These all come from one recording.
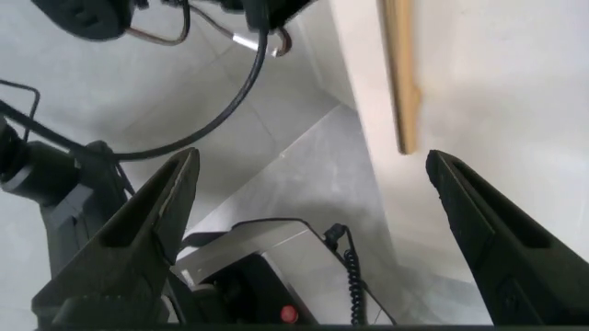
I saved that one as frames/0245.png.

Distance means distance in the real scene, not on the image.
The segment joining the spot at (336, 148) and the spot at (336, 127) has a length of 7.6 cm.
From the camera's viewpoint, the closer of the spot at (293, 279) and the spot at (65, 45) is the spot at (65, 45).
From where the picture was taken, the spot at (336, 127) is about 93.0 cm away.
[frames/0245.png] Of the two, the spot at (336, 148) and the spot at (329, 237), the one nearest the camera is the spot at (329, 237).
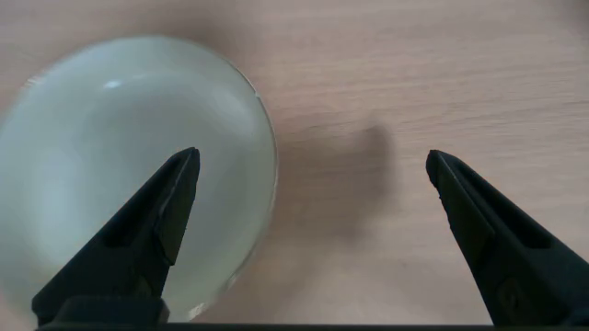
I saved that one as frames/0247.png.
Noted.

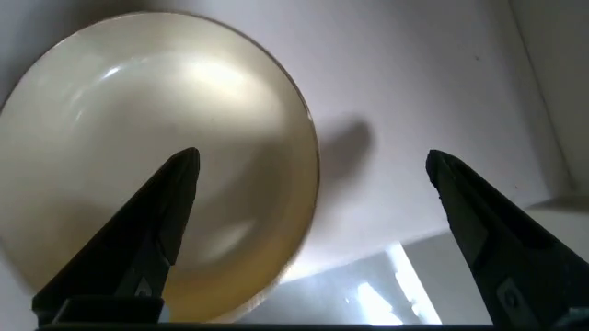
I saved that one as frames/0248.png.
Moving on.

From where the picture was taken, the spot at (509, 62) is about 16.4 cm away.
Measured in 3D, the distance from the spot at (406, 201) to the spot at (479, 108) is 6.5 cm.
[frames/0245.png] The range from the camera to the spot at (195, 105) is 73.5 cm.
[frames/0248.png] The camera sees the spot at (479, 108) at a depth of 16.4 cm.
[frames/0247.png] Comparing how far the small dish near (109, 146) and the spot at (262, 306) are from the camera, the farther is the small dish near (109, 146).
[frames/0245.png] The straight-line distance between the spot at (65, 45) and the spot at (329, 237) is 67.1 cm.
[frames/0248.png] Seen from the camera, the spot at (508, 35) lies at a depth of 16.2 cm.
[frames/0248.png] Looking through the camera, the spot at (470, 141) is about 16.6 cm away.
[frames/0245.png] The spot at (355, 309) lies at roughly 62.2 cm from the camera.
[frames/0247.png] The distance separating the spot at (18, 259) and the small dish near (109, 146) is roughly 6.1 cm.
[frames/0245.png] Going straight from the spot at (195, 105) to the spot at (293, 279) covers 47.7 cm.
